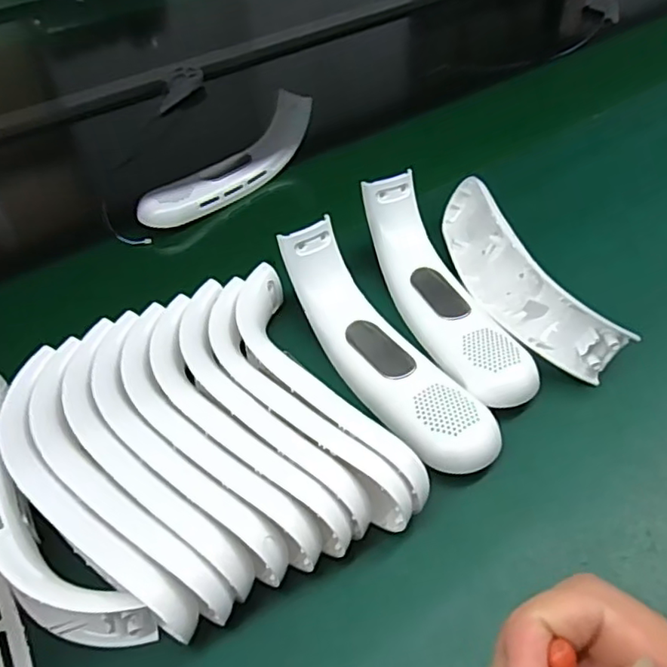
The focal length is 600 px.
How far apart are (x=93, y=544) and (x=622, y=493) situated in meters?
0.278

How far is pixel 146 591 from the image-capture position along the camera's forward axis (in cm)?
25.9

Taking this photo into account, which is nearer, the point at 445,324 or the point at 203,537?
the point at 203,537

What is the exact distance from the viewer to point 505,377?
0.364 m

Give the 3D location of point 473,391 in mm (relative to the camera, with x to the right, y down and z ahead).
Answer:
(86, 36, 366)

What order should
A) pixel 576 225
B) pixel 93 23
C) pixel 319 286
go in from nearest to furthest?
pixel 319 286
pixel 576 225
pixel 93 23

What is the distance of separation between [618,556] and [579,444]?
0.068 m

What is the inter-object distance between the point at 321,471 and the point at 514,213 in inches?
13.61

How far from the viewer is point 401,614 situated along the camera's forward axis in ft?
0.956

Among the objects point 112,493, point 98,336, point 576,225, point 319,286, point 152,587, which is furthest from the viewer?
point 576,225

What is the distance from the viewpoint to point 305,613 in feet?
0.967

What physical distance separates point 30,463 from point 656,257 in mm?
474

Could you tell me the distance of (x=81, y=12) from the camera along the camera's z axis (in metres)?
1.130

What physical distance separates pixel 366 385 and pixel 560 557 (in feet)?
0.474

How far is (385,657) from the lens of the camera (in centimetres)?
28.0

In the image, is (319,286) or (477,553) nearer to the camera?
(477,553)

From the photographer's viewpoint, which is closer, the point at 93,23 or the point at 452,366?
the point at 452,366

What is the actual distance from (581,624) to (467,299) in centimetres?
27.3

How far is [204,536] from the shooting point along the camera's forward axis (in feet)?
0.901

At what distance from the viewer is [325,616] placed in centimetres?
29.3

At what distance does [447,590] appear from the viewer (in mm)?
296

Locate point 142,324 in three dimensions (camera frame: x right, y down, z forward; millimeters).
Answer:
(-122, -6, 385)

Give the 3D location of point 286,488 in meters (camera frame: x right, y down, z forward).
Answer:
(-0.023, 0.075, 0.290)
